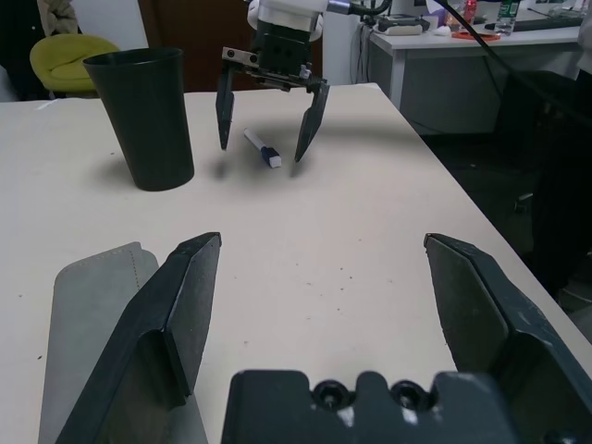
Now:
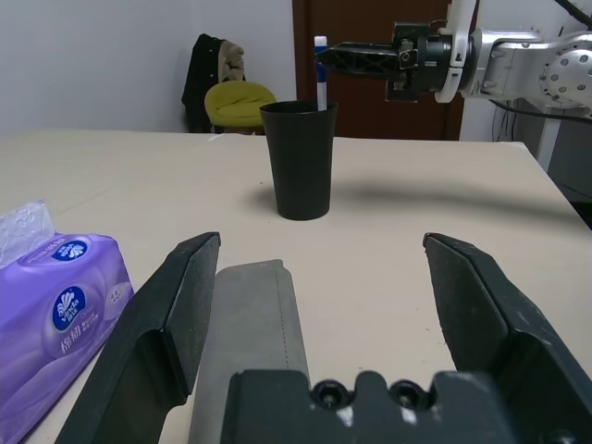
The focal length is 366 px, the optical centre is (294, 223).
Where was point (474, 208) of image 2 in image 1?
[340, 153]
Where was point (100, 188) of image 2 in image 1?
out of view
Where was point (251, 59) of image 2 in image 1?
[83, 7]
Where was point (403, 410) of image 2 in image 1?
on the gripper
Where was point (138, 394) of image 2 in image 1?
on the gripper
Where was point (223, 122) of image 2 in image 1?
[61, 86]
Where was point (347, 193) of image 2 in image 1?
[213, 153]
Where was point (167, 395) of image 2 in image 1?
on the gripper
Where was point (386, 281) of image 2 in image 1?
[262, 243]
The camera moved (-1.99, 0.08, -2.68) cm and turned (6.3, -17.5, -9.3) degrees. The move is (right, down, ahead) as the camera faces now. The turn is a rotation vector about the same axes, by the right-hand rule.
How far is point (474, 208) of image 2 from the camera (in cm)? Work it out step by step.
Same point in image 1: (340, 153)
Lens distortion: small
With the camera's turn undone = (340, 153) rotated by (-6.3, 17.5, 9.3) degrees = (469, 208)
Disparity in x = 469 - 474 = -5 px, too small to triangulate
Estimated depth ≈ 42.8 cm
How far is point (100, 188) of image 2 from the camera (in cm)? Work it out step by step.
Same point in image 1: out of view, so can't triangulate
Estimated depth ≈ 57.2 cm
